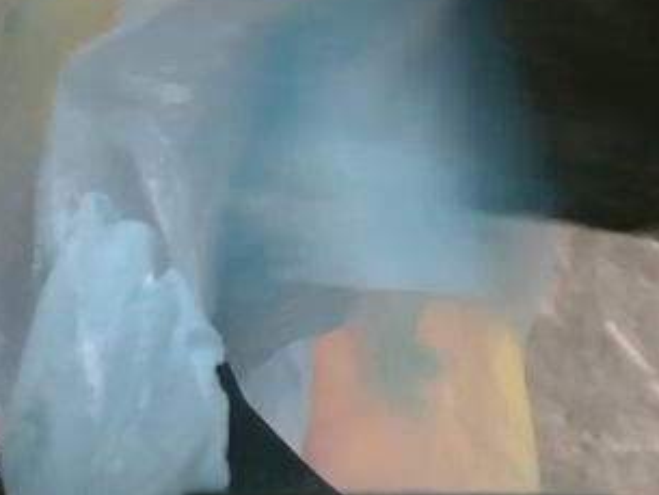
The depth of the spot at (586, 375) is 14 inches.
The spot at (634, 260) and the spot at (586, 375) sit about 2 inches from each other.
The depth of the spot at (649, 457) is 14 inches.
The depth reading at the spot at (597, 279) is 15 inches.
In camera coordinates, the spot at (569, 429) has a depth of 14 inches.
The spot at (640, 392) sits 14 inches from the camera.
